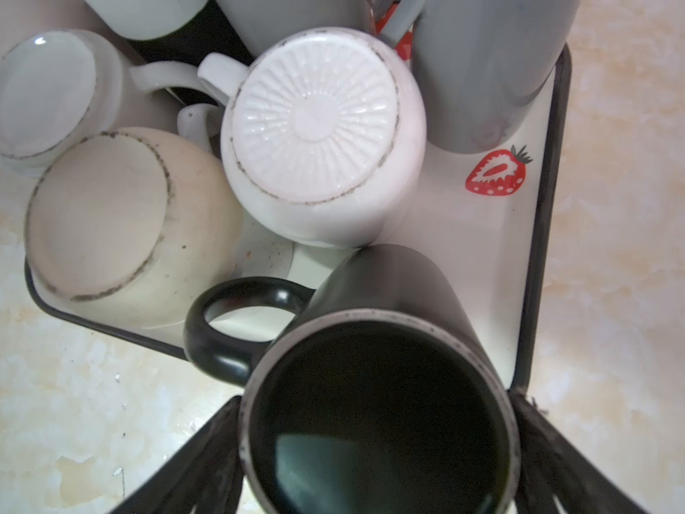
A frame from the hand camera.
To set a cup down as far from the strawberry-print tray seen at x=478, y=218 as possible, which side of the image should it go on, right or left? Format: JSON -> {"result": "left"}
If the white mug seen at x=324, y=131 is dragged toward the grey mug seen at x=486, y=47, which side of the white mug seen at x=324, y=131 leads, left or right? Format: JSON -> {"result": "right"}
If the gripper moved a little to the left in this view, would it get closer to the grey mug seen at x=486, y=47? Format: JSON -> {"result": "no"}
